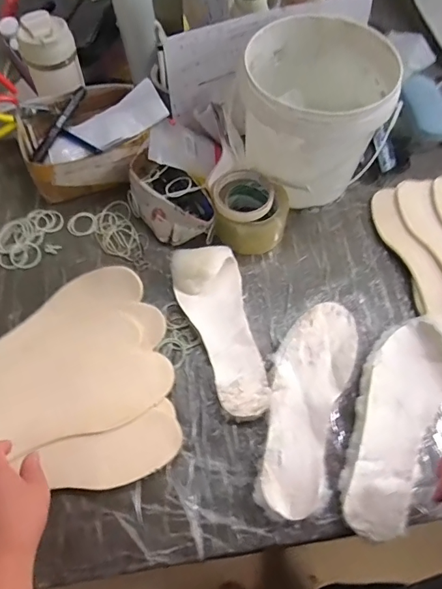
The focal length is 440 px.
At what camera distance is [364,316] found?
2.051 ft

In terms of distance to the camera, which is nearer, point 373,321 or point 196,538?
point 196,538

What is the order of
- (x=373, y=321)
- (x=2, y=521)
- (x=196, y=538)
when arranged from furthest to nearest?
(x=373, y=321) → (x=196, y=538) → (x=2, y=521)

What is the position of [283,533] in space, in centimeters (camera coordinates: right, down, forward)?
(7.0, 26.4, 48.8)

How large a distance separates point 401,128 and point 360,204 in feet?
0.465

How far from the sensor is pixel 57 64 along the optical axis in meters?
0.685

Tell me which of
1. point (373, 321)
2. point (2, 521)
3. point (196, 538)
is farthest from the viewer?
point (373, 321)

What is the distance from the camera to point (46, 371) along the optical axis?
56.3 centimetres

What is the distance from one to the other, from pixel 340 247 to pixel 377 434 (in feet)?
0.936

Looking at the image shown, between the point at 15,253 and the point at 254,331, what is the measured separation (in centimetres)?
37.4

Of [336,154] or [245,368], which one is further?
[336,154]

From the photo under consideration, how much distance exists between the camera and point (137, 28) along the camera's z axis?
2.361 feet

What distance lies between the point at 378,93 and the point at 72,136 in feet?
1.506

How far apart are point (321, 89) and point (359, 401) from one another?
470 millimetres

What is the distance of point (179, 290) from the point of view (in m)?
0.616

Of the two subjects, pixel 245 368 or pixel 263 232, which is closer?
pixel 245 368

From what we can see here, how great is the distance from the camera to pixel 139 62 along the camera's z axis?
0.767 metres

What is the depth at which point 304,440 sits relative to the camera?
1.719 ft

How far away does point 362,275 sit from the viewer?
655mm

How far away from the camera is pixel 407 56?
72.4 centimetres

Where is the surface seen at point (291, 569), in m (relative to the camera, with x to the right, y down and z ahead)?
(0.175, 0.687, 1.102)

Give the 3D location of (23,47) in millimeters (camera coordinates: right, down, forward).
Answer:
(-297, -372, 663)

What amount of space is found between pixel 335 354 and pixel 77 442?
0.340m
